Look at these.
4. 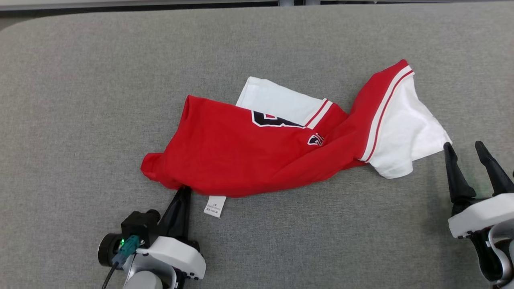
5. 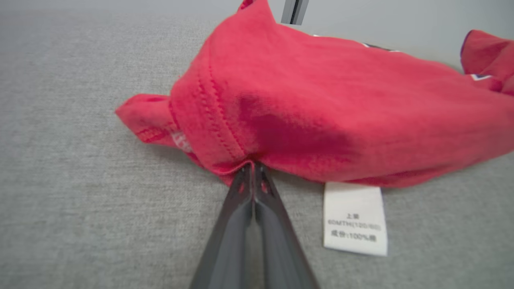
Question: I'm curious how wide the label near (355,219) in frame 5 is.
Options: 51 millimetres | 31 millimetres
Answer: 31 millimetres

